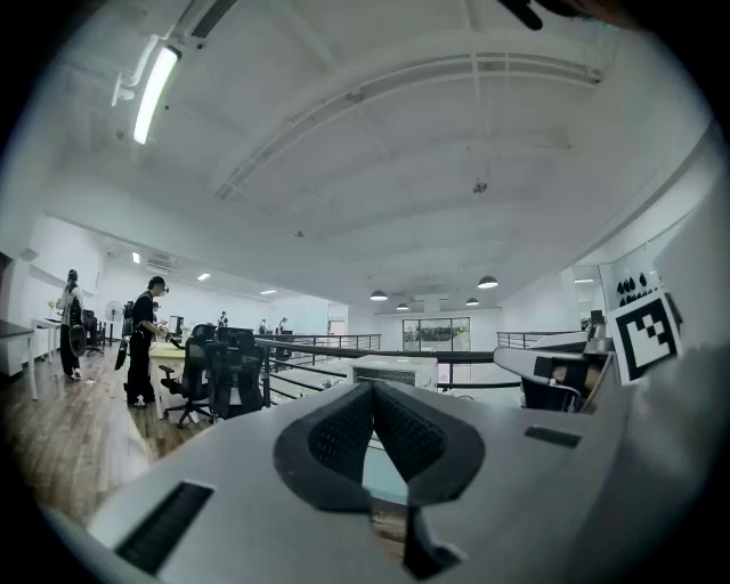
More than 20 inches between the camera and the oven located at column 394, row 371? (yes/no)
yes

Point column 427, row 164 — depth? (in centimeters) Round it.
about 207 centimeters

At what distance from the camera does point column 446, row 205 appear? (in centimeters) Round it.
about 283 centimeters

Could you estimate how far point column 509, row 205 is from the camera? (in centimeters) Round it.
about 248 centimeters

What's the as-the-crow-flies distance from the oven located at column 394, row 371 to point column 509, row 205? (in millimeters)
about 3716 millimeters

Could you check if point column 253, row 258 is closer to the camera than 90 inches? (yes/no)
no

